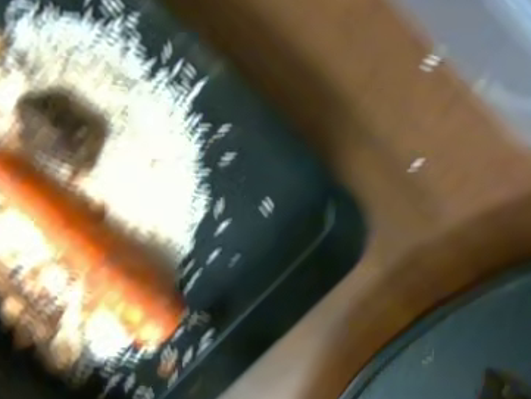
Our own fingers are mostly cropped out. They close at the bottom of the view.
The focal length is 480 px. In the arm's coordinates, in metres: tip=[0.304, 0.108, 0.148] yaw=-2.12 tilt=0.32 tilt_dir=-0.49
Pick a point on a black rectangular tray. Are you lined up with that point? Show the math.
Black rectangular tray: at (293, 248)
Where the gripper would land: (251, 251)
Gap right in the image ≈ 0.021 m
Gap up in the image ≈ 0.001 m
Image right, in the arm's axes = (cos(yaw), sin(yaw)) = (cos(-2.12), sin(-2.12)) = (-0.522, -0.853)
Image up, in the arm's axes = (-sin(yaw), cos(yaw)) = (0.853, -0.522)
Move = gap right × image right + gap up × image up = 0.021 × (-0.522, -0.853) + 0.001 × (0.853, -0.522) = (-0.010, -0.018) m
Target = tip + move = (0.304, 0.108) + (-0.010, -0.018) = (0.294, 0.090) m
Distance to move = √((-0.010)² + (-0.018)²) = 0.021 m
Lined up (within 0.02 m)? 0.021 ≥ 0.02, so no
